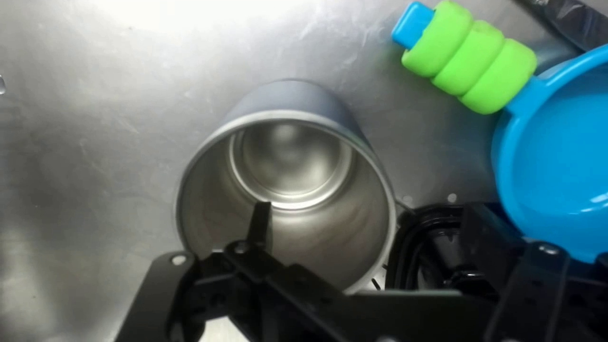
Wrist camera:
Operator: With pixel columns counted from the left edge, is the black tray near (413, 238)'s column minus the centre column positive or negative? Format: JSON
Robot: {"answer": "positive"}
Operator: Within the frame, could more equal-width items be lined up side by side to the right of the black tray near (413, 238) than to its left? Format: JSON
Robot: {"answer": "no"}
Operator: Is the claim 'the green handle is not on the right side of the photo' correct? Format: JSON
Robot: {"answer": "no"}
